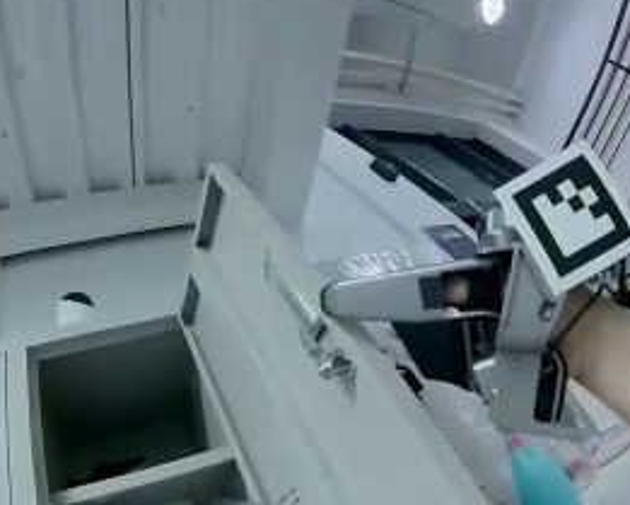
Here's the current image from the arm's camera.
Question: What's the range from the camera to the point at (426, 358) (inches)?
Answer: 11.1

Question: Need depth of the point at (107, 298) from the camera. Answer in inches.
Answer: 43.2

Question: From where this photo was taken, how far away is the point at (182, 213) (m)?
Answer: 1.458

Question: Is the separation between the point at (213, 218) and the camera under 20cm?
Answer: no

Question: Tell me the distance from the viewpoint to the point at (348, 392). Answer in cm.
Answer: 26.4

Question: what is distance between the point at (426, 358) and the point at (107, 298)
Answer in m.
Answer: 1.135

